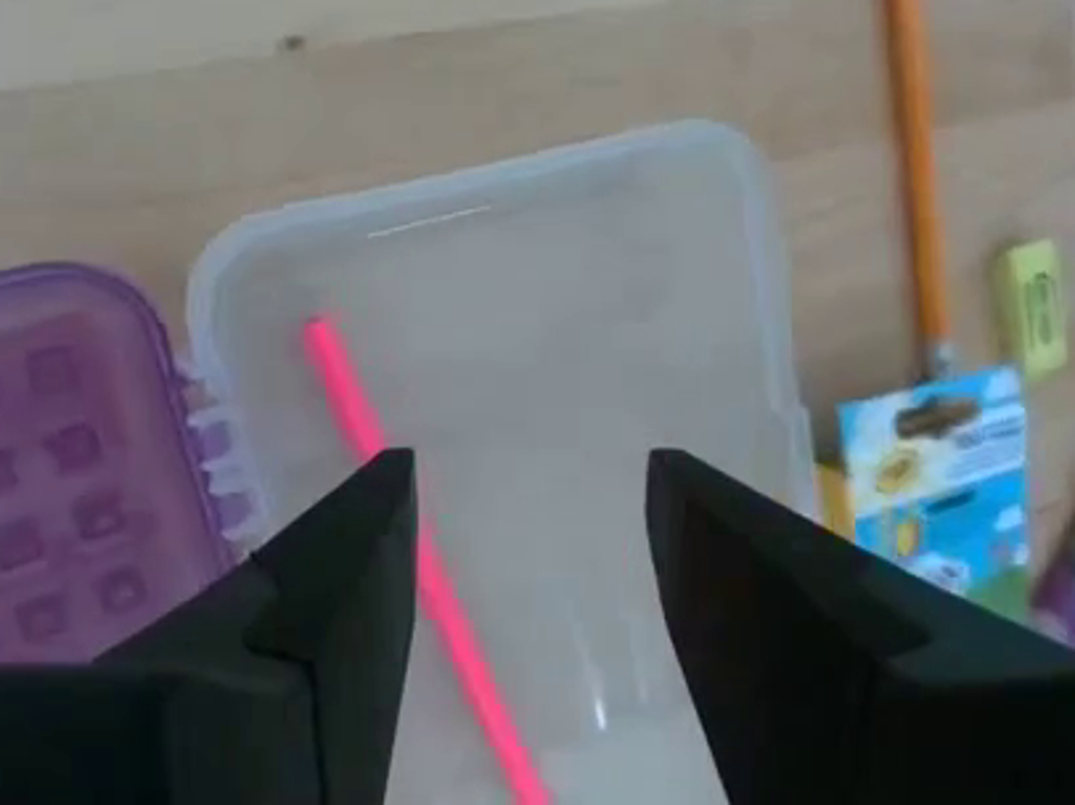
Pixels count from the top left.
Q: Is the pink pencil at (x=350, y=403) nearer to the camera than the yellow eraser at (x=1026, y=268), or the other way round?
A: the pink pencil
Q: Report the longest visible dimension of the yellow eraser at (x=1026, y=268).
A: 0.05 meters
